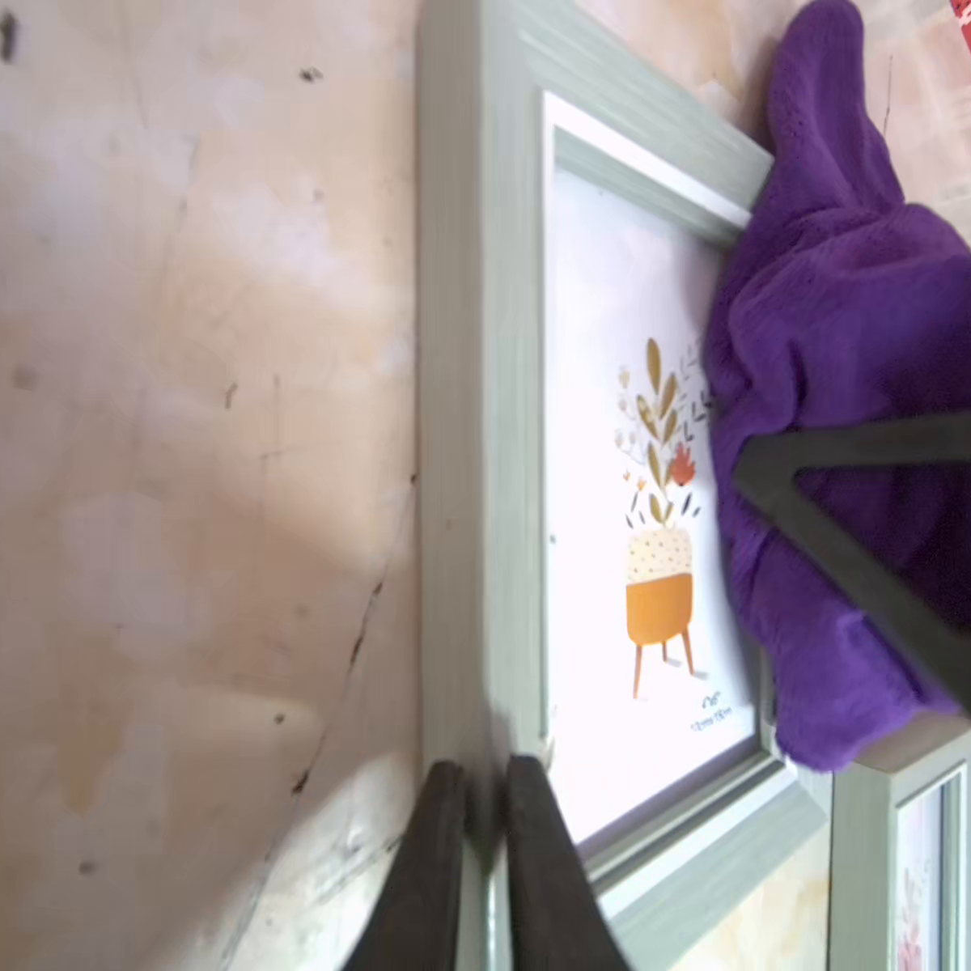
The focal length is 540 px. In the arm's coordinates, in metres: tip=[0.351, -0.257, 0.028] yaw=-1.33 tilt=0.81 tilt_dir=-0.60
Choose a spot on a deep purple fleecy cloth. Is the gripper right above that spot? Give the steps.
Deep purple fleecy cloth: pixel (862, 325)
Spot straight below the gripper: (477, 787)
Gap right in the picture ~ 0.091 m
Gap up in the picture ~ 0.086 m
Picture right, in the arm's axes = (cos(yaw), sin(yaw)) = (cos(-1.33), sin(-1.33)) = (0.238, -0.971)
Picture up, in the arm's axes = (-sin(yaw), cos(yaw)) = (0.971, 0.238)
Move = gap right * picture right + gap up * picture up = 0.091 * (0.238, -0.971) + 0.086 * (0.971, 0.238) = (0.105, -0.068) m
Goal = tip + move = (0.351, -0.257) + (0.105, -0.068) = (0.456, -0.325) m
Distance to move = sqrt(0.105**2 + (-0.068)**2) = 0.125 m
Lined up (within 0.02 m)? 0.125 >= 0.02, so no
